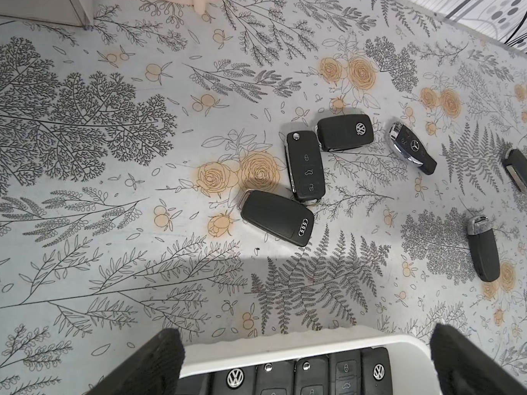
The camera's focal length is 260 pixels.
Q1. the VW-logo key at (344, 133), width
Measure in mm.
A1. Just about 35 mm.

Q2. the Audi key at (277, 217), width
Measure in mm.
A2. Just about 33 mm.

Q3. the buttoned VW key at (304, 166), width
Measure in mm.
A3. Just about 34 mm.

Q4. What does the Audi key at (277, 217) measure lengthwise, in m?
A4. My estimate is 0.067 m.

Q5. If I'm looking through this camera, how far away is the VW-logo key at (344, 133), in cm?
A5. It's roughly 27.1 cm from the lens.

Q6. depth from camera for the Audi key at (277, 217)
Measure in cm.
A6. It's about 23.0 cm away.

